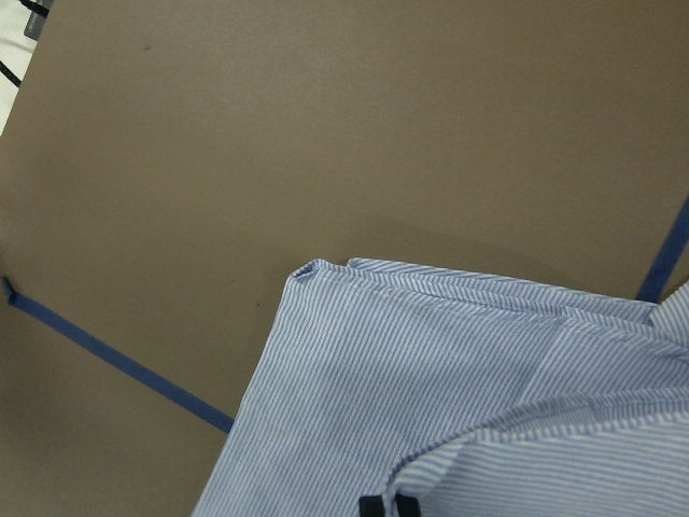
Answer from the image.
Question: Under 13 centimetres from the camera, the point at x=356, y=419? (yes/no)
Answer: No.

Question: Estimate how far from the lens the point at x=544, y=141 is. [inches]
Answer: 10.2

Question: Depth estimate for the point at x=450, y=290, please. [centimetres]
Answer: 26.3

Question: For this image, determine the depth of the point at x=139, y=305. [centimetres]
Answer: 31.0

